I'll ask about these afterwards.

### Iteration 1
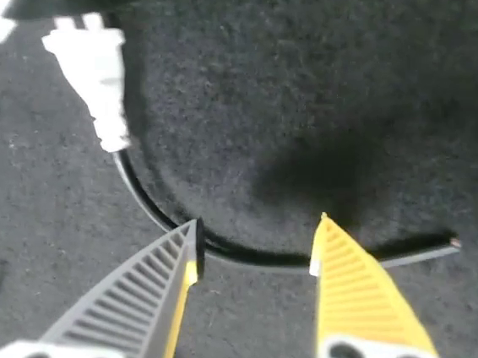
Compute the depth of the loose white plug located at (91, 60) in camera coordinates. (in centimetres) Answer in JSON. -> {"answer_cm": 12.9}

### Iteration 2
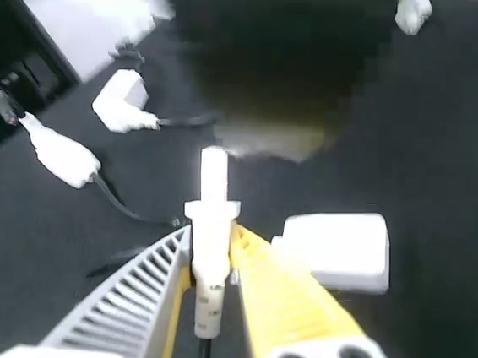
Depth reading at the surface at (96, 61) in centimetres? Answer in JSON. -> {"answer_cm": 140.2}

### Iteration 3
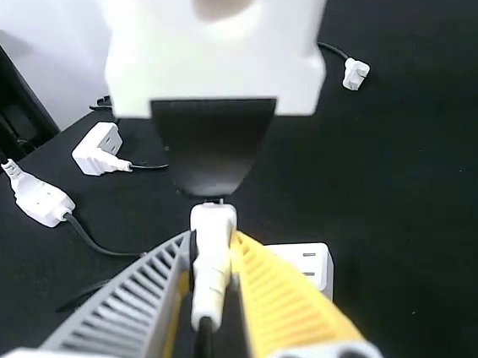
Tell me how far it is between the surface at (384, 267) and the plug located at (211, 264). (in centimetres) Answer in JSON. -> {"answer_cm": 14.2}
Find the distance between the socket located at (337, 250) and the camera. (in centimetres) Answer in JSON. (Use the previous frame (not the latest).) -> {"answer_cm": 18.8}

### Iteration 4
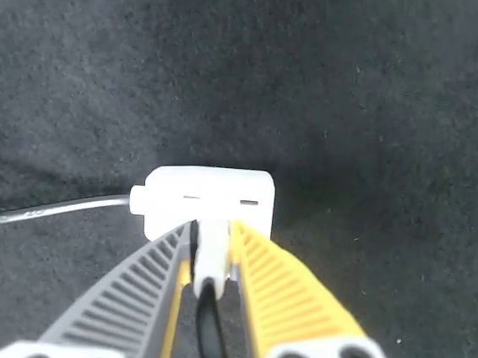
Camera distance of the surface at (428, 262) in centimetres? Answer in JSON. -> {"answer_cm": 16.8}
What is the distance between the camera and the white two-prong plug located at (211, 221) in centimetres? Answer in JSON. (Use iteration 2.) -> {"answer_cm": 11.7}
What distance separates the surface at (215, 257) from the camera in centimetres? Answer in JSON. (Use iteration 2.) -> {"answer_cm": 11.3}
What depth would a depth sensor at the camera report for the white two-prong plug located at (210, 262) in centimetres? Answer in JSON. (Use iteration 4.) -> {"answer_cm": 11.4}
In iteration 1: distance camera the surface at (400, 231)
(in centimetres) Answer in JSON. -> {"answer_cm": 12.3}
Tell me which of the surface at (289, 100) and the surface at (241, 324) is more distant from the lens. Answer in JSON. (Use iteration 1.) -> {"answer": "surface at (241, 324)"}
